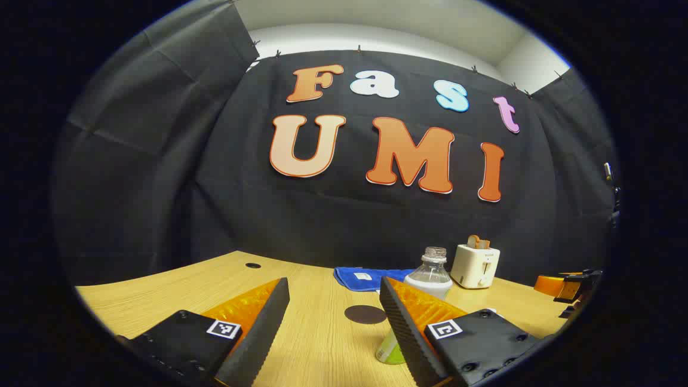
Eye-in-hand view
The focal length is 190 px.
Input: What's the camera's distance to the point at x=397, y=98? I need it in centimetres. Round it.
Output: 75
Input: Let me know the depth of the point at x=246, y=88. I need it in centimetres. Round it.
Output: 79
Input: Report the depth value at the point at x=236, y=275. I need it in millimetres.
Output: 447
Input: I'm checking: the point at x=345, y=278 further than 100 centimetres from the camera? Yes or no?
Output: no
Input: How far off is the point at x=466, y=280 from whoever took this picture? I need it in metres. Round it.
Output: 0.49
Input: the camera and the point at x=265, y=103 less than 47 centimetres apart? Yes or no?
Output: no
